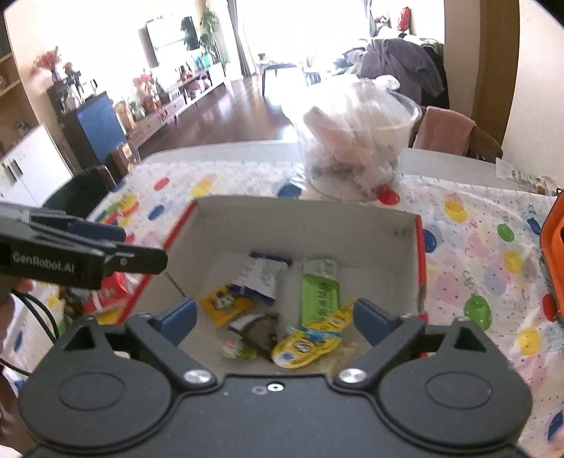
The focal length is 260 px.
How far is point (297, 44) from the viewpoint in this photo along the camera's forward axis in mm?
3419

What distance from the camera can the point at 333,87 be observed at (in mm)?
338

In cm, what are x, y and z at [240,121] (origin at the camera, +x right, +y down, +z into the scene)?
(-40.8, -133.9, 273.2)

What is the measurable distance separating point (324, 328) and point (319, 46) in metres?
4.658

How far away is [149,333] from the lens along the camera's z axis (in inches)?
2.85

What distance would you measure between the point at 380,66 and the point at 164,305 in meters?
1.815

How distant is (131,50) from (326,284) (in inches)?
139.51

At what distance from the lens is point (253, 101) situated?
124.05 inches

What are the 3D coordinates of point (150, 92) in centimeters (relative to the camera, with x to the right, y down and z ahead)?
(-154.2, -180.7, 257.4)

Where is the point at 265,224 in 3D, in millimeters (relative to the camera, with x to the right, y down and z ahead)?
(-14, -20, 335)

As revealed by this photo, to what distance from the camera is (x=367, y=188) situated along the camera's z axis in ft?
1.361

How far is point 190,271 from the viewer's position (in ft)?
1.105

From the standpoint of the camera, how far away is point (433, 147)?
64.3 centimetres

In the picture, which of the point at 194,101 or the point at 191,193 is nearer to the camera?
the point at 191,193

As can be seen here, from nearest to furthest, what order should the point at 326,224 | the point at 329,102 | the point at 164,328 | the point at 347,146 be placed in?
the point at 164,328 → the point at 326,224 → the point at 329,102 → the point at 347,146

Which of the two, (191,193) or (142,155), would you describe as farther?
(142,155)

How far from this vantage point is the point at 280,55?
2937mm

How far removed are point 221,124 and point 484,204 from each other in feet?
9.522

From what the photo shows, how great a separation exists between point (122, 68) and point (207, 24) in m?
1.889

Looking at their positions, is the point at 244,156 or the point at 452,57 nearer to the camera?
the point at 244,156

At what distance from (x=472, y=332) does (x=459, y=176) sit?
0.514 meters

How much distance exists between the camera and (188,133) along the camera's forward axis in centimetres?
276.9

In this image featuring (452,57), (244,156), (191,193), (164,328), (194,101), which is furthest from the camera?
(194,101)
